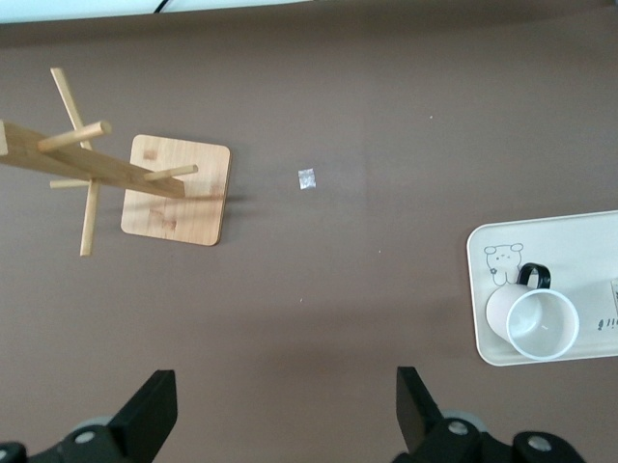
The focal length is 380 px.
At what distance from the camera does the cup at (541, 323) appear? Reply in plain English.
In camera coordinates, the cup at (541, 323) has a depth of 0.572m.
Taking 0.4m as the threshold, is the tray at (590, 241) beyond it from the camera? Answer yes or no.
yes
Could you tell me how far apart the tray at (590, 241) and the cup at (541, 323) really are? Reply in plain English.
The tray at (590, 241) and the cup at (541, 323) sit about 0.146m from each other.
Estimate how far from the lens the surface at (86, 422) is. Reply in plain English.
The distance from the camera to the surface at (86, 422) comes out to 0.612m.
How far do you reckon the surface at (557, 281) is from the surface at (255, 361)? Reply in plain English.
The surface at (557, 281) and the surface at (255, 361) are 0.486m apart.
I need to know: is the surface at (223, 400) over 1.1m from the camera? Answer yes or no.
no
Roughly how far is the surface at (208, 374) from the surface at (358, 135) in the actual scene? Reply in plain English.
The estimated distance from the surface at (358, 135) to the surface at (208, 374) is 0.451m.
